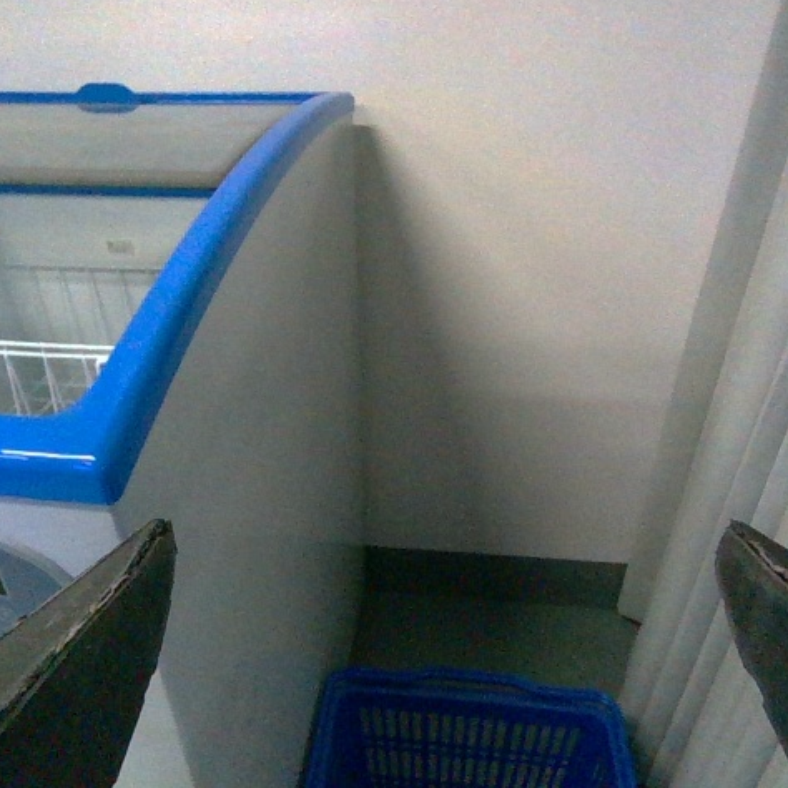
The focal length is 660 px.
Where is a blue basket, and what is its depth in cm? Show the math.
Pixel: (428, 728)
Opposite edges: (318, 728), (622, 728)
Span in pixels = 622 - 318 = 304 px
Physical span ~ 31.9 cm
Distance from the camera = focal length * physical span / span in pixels = 660 * 31.9 / 304 = 69.3 cm
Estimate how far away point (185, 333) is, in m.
0.32
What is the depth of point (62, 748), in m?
0.07
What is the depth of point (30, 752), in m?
0.07
